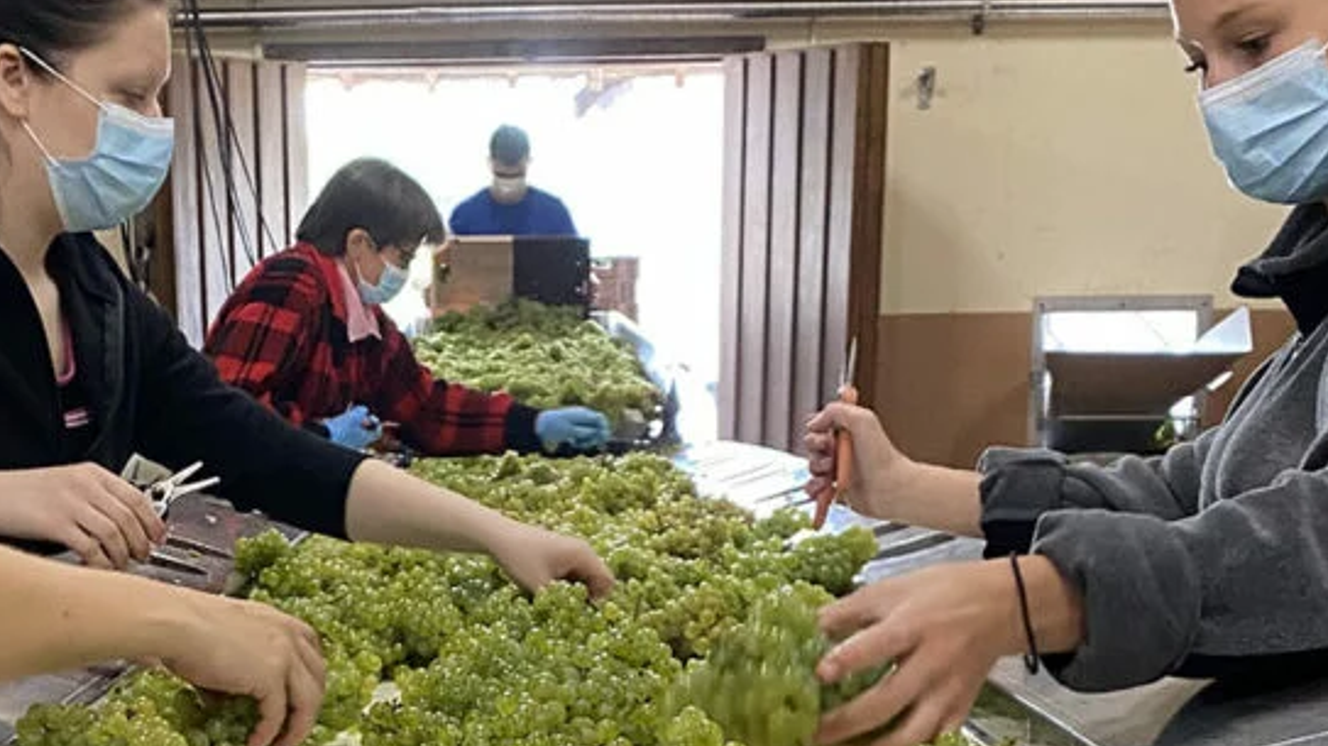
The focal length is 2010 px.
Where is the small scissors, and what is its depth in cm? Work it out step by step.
Pixel: (840, 439)
Edge pixels: (820, 529), (857, 338)
Span in the image = √((857 − 820)² + (529 − 338)²) = 195 px
Actual span ≈ 14.8 cm
Distance = focal length × actual span ÷ span in the image = 2010 × 14.8 ÷ 195 = 152.6 cm
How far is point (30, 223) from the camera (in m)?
1.558
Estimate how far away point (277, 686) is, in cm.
101.9
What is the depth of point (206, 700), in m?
1.045
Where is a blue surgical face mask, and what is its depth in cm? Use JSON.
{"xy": [1297, 123], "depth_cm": 116.7}
